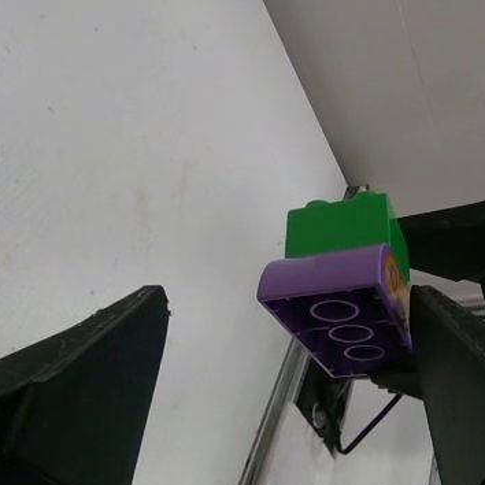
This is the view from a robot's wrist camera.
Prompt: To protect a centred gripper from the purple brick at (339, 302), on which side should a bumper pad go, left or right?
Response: right

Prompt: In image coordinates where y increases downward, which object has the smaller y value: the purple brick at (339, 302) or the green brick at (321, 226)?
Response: the green brick

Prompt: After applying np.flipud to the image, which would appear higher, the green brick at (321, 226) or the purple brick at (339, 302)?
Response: the purple brick

